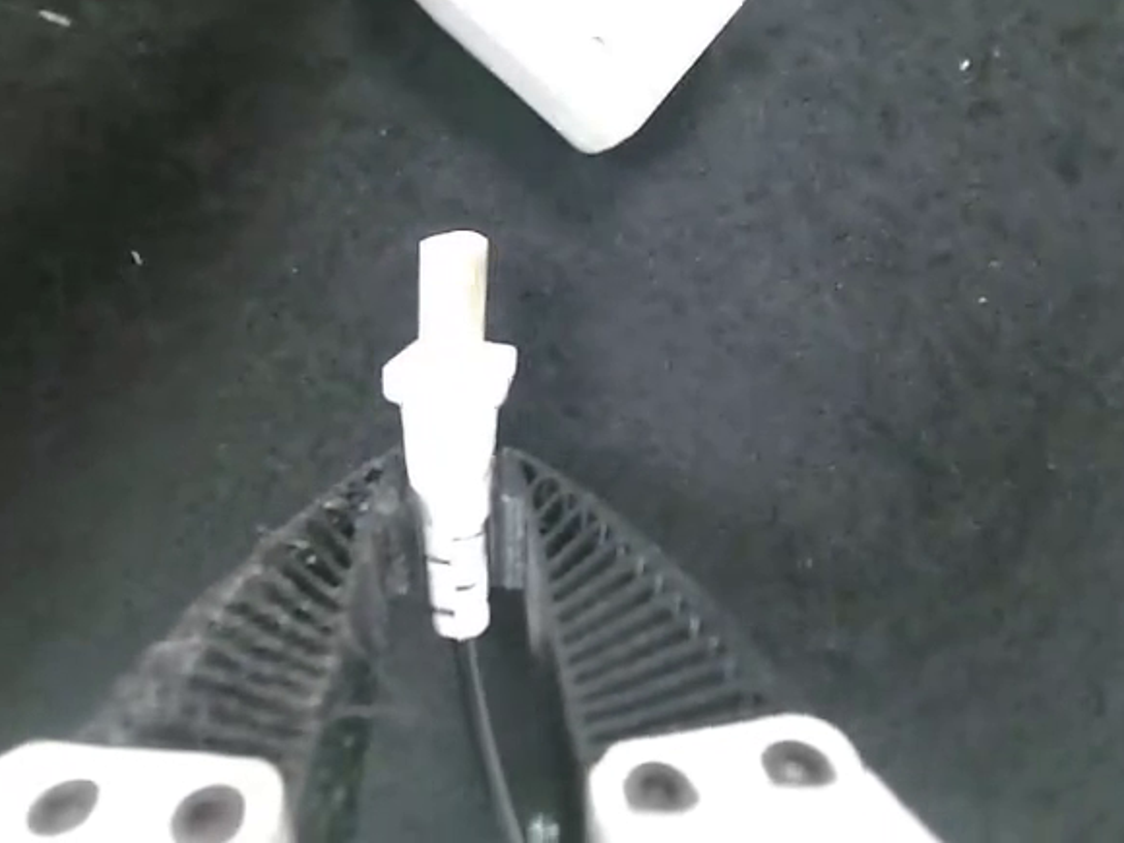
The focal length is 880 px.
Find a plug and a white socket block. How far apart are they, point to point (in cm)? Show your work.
Plug: pixel (452, 421), depth ≈ 11.2 cm
White socket block: pixel (557, 2), depth ≈ 11.1 cm
Gap in the image plane ≈ 5.5 cm
Depth gap = 11.2 - 11.1 = 0.1 cm
Distance = sqrt(gap in the image plane^2 + depth gap^2) = sqrt(5.5^2 + 0.1^2) = 5.5 cm
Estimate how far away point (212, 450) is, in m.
0.134
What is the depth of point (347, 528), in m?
0.107
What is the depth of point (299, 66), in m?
0.129
